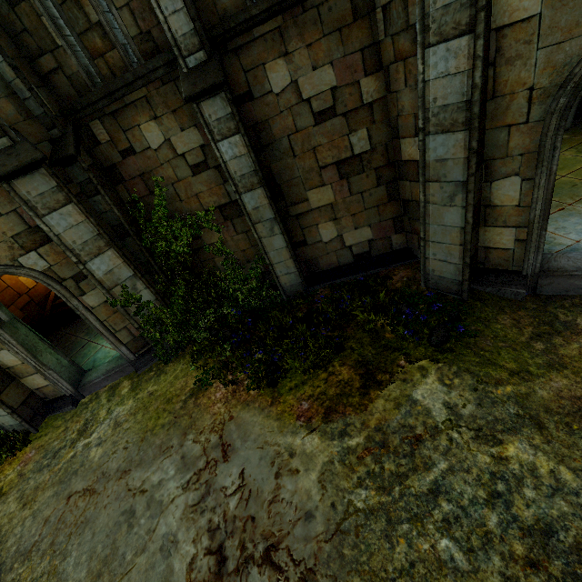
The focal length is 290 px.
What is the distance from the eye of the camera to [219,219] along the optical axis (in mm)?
7582

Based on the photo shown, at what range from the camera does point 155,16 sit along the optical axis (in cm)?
546

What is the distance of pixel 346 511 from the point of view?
158 inches

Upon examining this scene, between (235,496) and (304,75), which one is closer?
(235,496)

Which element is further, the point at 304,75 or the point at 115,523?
the point at 304,75

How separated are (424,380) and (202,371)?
501 cm

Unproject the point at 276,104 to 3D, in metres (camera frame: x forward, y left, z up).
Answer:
(6.11, 0.30, 3.92)

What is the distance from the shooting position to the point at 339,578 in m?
3.53

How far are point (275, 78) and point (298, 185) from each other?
2.12 m

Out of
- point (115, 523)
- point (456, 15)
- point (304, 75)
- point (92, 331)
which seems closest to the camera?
point (456, 15)

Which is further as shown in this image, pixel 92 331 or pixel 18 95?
pixel 92 331

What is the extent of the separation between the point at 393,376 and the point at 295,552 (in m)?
2.98

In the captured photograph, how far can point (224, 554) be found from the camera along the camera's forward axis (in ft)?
13.6

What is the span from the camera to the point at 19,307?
12.3m

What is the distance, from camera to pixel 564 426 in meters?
4.02

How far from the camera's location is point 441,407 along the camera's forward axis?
4586mm

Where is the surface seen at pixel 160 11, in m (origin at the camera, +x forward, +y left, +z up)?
(5.07, 2.27, 4.87)

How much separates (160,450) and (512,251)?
8.01m

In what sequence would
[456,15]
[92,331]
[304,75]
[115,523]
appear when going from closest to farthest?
[456,15], [115,523], [304,75], [92,331]

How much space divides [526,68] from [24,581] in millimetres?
11215

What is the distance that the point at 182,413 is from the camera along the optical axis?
21.0ft

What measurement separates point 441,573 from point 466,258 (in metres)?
4.71

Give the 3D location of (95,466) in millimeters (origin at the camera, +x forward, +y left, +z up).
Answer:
(6211, 4163, -3736)
